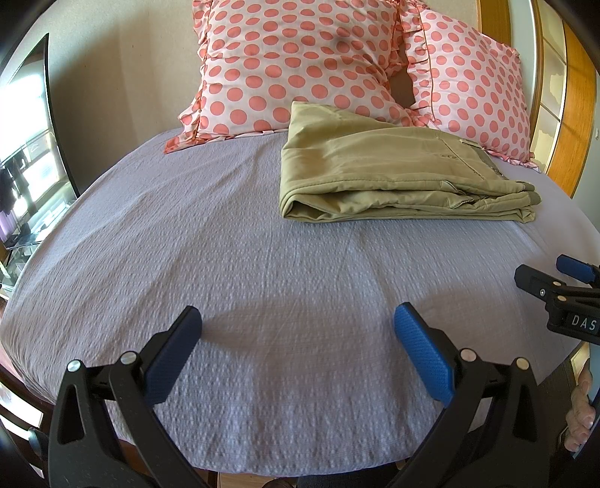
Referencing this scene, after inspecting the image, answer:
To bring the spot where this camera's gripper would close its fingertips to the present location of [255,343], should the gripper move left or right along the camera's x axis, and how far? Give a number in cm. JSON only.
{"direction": "left", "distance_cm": 2.2}

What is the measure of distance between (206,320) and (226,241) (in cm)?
6.4

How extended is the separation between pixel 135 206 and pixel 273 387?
23.0 cm

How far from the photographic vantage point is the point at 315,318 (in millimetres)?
119

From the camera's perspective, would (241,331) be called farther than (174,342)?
Yes

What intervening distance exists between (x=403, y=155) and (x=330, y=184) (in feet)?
0.450

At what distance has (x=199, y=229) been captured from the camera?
17.3 cm

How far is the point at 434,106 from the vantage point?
0.382 meters

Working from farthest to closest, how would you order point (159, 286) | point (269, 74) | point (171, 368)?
point (269, 74) > point (159, 286) > point (171, 368)

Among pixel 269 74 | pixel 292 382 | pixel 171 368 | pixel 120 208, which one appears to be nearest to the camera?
pixel 171 368

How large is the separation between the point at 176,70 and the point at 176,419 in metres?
0.686

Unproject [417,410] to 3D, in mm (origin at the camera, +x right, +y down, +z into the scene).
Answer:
(56, 78, 77)

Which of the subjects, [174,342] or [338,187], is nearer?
[174,342]

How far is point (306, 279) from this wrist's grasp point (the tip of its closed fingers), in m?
0.017

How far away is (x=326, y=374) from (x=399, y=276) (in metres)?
0.078

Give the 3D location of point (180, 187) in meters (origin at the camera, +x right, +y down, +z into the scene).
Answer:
(-0.136, -0.067, 0.230)

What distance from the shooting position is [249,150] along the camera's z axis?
0.296 metres

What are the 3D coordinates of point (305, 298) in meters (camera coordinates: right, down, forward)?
(0.003, 0.030, 0.129)

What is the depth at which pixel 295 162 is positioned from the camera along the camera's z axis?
0.699 ft

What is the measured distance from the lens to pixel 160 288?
0.130 m

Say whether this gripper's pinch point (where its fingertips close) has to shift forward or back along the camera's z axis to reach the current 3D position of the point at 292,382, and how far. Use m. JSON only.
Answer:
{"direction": "back", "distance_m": 0.037}

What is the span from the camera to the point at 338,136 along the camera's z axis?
11.32 inches

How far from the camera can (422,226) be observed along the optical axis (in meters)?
0.175

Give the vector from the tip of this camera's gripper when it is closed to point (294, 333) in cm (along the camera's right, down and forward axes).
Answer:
(-0.2, 1.0, -1.8)

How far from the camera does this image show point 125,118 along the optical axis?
45.9cm

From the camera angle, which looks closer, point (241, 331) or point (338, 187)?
point (241, 331)

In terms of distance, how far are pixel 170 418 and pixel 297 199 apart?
15.7 centimetres
